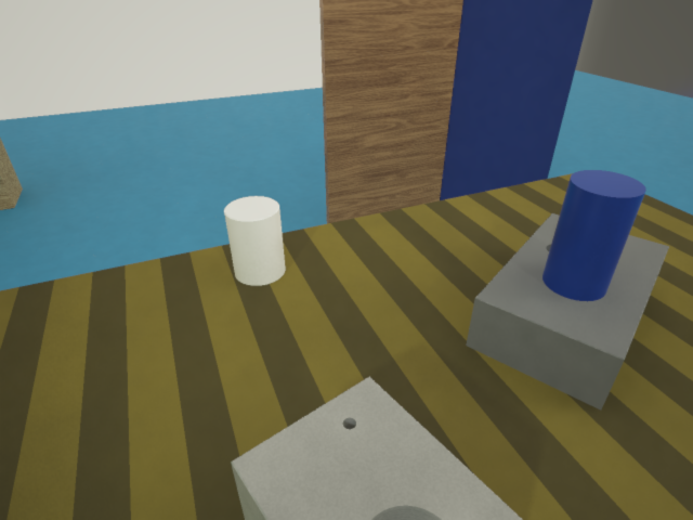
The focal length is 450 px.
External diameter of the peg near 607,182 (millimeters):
34
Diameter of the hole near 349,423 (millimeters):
4
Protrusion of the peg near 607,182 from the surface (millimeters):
61
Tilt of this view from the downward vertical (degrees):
57
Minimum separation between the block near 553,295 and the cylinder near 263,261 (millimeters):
136
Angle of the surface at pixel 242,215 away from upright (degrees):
88
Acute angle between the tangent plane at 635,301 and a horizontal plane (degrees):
0
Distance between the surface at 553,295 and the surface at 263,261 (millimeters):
180
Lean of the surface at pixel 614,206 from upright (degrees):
0
